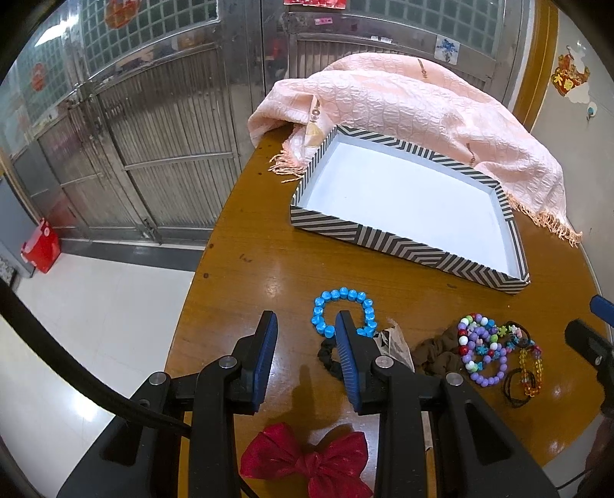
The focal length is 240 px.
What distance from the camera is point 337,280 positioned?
24.7 cm

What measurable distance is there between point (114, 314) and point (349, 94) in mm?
1520

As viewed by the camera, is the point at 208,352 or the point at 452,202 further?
the point at 452,202

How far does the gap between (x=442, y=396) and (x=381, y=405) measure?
2.2cm

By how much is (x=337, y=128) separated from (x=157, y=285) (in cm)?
124.1

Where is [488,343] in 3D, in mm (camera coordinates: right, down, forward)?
(206, 98, 196)

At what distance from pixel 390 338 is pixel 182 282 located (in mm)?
1227

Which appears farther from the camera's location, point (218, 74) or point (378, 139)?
point (218, 74)

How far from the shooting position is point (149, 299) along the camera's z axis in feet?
3.556

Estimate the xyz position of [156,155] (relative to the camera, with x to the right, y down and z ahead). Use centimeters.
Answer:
(-63.9, -43.3, 78.2)

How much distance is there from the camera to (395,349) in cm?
17.3

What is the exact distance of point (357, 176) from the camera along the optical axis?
13.42 inches

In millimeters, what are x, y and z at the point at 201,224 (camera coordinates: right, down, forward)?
(-559, -172, 1145)

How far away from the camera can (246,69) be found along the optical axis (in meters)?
0.521

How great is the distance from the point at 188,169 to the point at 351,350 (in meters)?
1.012

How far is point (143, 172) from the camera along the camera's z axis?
0.855m

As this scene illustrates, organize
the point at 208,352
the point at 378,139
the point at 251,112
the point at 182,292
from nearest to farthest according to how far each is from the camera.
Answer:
the point at 208,352, the point at 378,139, the point at 251,112, the point at 182,292

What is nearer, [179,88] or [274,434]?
[274,434]

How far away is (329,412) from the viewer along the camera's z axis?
0.562 ft

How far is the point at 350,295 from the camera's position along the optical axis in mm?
229

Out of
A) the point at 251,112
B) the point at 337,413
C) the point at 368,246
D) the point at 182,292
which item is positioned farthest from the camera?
the point at 182,292

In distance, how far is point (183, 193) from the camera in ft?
3.173

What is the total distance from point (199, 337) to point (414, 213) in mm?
308
